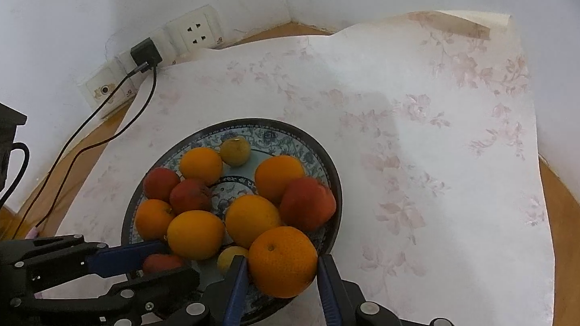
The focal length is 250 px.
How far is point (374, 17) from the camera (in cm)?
25.1
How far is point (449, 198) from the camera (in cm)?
15.6
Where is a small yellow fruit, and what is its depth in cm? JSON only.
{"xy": [233, 150], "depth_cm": 19.4}
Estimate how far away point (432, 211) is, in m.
0.15
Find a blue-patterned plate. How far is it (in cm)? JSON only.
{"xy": [271, 138], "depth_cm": 20.8}
